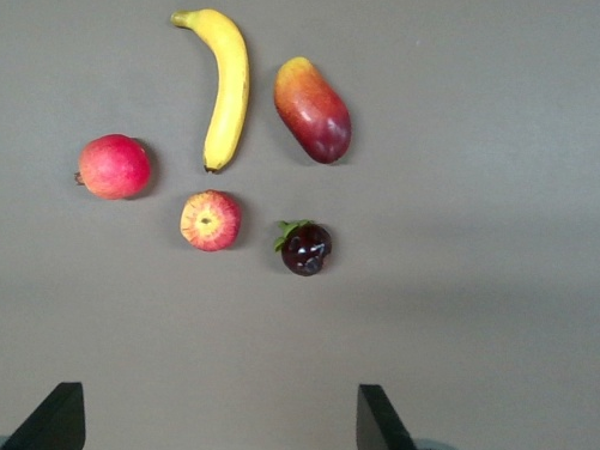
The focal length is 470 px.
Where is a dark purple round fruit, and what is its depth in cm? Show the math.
Pixel: (302, 245)
Edges: (275, 240), (329, 254)
Span in pixels = √((329 − 275)² + (254 − 240)²) = 56 px
Actual span ≈ 6.3 cm
Depth = focal length × actual span ÷ span in pixels = 470 × 6.3 ÷ 56 = 52.9 cm
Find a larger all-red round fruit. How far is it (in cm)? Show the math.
Pixel: (114, 162)
Edges: (79, 166), (150, 166)
Span in pixels = 150 − 79 = 71 px
Actual span ≈ 7.8 cm
Depth = focal length × actual span ÷ span in pixels = 470 × 7.8 ÷ 71 = 51.6 cm
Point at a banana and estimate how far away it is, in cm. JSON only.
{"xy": [214, 29], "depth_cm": 51.7}
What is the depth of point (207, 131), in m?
0.537
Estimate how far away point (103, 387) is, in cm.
61.5
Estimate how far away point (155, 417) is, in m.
0.613
